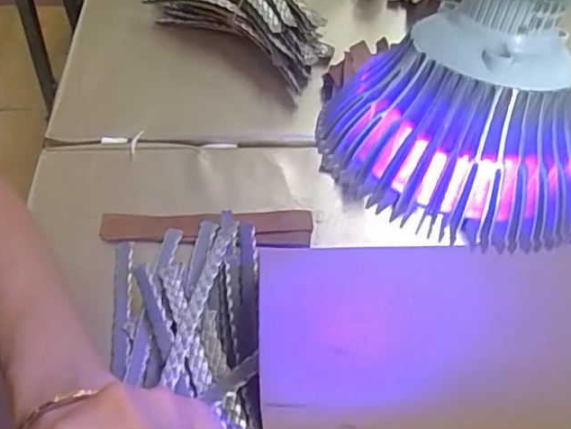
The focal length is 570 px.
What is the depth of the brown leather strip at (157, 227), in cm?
45.9
